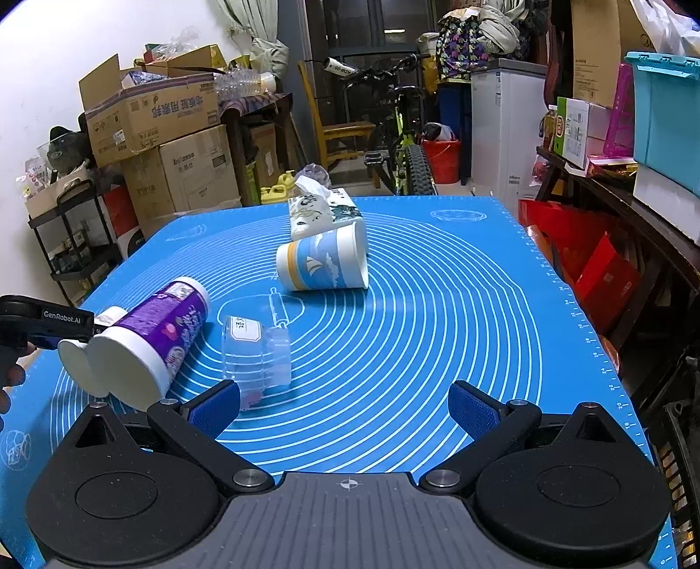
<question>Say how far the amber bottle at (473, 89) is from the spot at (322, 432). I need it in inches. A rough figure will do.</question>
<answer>amber bottle not found</answer>
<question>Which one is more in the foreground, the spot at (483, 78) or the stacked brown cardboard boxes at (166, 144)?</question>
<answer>the stacked brown cardboard boxes at (166, 144)</answer>
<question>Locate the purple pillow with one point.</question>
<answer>no purple pillow visible</answer>
